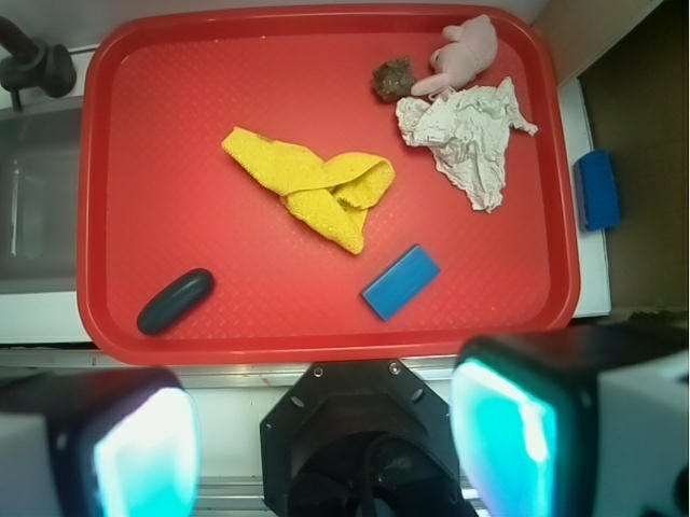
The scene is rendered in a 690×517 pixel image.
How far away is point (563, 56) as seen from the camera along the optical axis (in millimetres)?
285

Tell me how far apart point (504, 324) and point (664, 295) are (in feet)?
0.40

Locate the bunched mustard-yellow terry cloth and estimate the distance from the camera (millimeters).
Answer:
(312, 184), 282 millimeters

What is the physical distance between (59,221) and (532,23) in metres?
0.47

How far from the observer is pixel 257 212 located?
29.7 cm

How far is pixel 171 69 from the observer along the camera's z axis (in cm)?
30.5

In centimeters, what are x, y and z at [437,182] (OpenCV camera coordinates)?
(9.3, -6.9, 30.0)

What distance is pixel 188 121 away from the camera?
30.2 centimetres

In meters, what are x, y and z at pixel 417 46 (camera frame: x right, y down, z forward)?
(0.081, -0.195, 0.310)

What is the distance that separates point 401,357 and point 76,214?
0.30 meters

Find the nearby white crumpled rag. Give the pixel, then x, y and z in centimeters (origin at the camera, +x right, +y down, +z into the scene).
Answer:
(466, 134), at (11.2, -10.5, 28.4)

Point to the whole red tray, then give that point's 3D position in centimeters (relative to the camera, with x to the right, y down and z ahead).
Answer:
(195, 129), at (-11.4, -11.5, 30.1)

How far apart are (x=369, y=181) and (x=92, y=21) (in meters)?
0.29

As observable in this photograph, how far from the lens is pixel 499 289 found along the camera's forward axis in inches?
11.58

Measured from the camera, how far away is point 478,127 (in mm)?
285

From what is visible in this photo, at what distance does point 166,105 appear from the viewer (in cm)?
30.2

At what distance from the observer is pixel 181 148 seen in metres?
0.30
